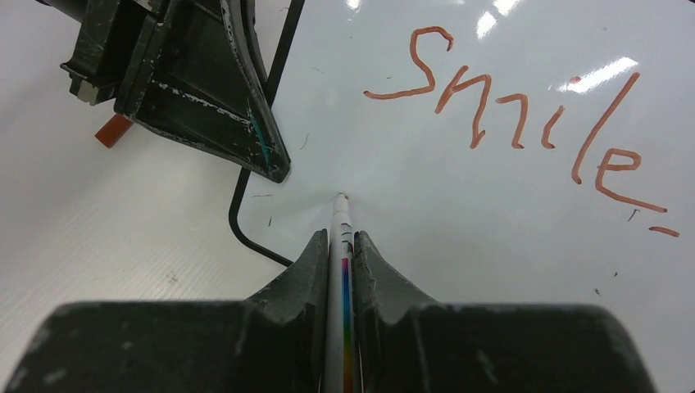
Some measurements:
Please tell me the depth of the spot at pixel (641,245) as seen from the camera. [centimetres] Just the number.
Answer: 17.5
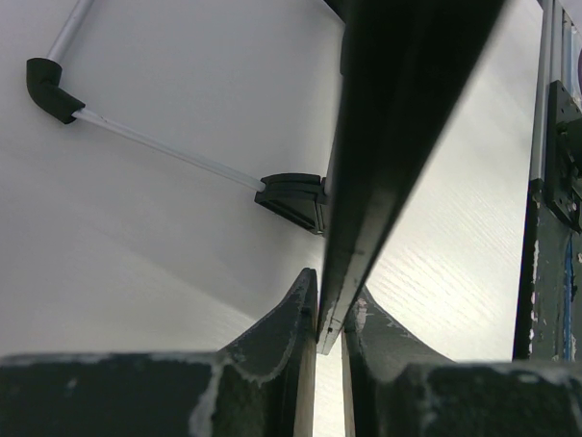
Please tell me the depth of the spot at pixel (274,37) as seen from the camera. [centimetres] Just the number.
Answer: 24.6
